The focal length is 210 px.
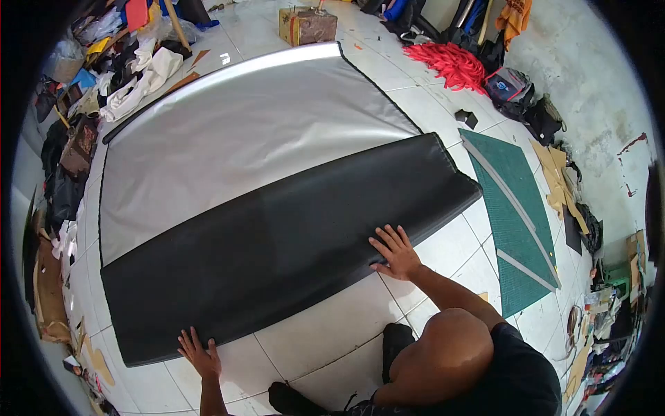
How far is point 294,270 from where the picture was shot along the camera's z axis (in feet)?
1.808

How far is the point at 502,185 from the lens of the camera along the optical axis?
0.792 m

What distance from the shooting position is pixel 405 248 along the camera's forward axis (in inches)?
21.63

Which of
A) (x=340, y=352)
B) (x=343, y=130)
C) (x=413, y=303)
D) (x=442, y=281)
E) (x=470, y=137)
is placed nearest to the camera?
(x=442, y=281)

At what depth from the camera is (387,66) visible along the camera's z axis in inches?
39.89

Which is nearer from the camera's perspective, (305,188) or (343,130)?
(305,188)

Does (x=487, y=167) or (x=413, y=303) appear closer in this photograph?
(x=413, y=303)

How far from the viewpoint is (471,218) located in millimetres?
701

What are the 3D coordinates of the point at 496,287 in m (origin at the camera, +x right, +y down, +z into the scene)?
(0.614, 0.286, 0.612)

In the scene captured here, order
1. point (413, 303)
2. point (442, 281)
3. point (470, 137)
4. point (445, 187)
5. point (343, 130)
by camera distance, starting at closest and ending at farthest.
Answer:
point (442, 281)
point (413, 303)
point (445, 187)
point (343, 130)
point (470, 137)

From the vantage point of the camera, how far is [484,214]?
2.357 feet

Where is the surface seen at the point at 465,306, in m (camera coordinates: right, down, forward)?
(0.261, 0.190, 0.346)

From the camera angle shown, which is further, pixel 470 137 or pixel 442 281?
pixel 470 137

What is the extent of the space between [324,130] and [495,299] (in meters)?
0.915

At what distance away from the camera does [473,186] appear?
68.1cm

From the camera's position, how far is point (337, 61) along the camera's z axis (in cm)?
94.7

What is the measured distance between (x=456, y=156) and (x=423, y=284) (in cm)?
59.2

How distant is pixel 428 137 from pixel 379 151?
0.922 feet

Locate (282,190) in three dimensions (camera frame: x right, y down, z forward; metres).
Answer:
(-0.166, -0.068, 0.623)

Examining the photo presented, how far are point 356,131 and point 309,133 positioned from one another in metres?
0.179

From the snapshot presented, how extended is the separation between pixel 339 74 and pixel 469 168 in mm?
740

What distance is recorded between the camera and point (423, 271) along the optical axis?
0.501 m

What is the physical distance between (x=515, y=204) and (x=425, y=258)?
25.35 inches
